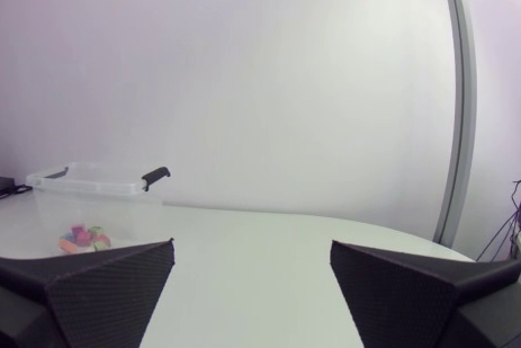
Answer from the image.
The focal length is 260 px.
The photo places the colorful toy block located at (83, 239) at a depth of 40.3 centimetres.
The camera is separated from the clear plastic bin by 37.3 centimetres.
